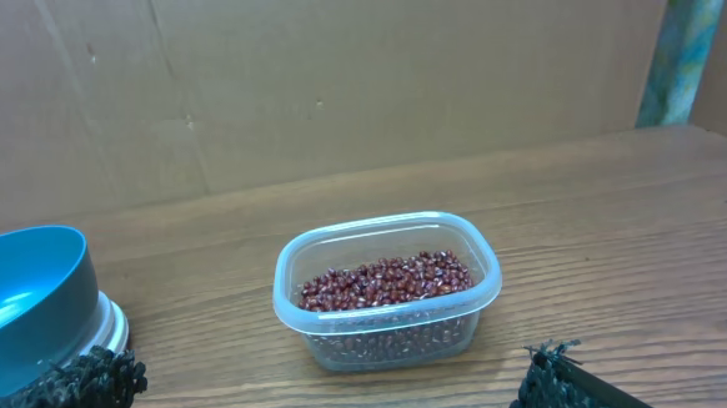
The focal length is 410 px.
Question: Check whether the deep blue bowl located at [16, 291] sits less than 90cm away from the jaw tips. Format: JSON
Answer: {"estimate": true}

